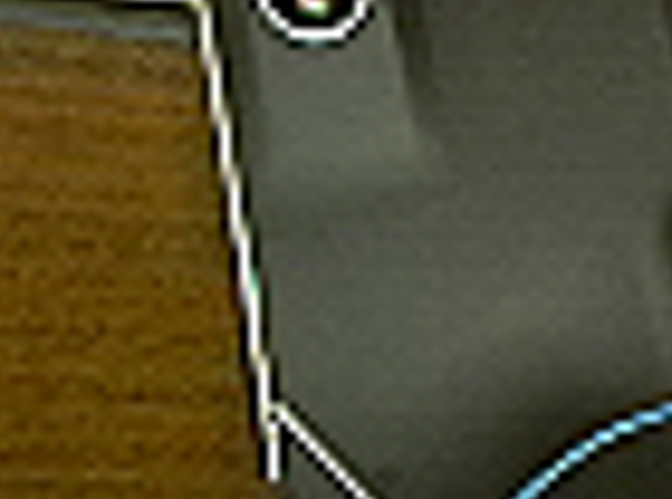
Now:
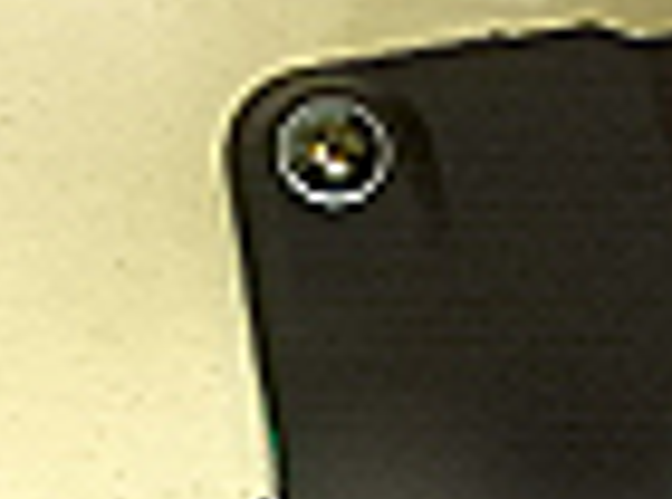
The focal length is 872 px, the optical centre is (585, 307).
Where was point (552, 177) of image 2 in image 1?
[539, 23]
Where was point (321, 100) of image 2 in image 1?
out of view
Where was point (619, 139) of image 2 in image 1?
out of view
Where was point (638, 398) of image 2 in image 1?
[622, 245]
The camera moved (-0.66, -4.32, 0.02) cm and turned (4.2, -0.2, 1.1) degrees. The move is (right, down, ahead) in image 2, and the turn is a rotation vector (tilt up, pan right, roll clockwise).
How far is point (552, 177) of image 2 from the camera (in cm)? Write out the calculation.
In image 1: (539, 23)
Lens distortion: small
Without the rotation = (539, 23) rotated by (-4.2, 0.2, -1.1) degrees = (538, 93)
Disparity in y = 93 - 177 = -84 px
Pixels from centre = 93 - 307 = -214 px
Depth = (focal length × move down - pixels from centre × move ahead) / disparity = (872 × (-4.32) - (-214) × 0.02) / (-84) = (-3767.04 - (-4.28)) / (-84) = -3762.76 / (-84) = 44.8 cm
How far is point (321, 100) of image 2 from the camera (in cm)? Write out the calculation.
In image 1: out of view, so can't triangulate
Estimated depth ≈ 42.5 cm
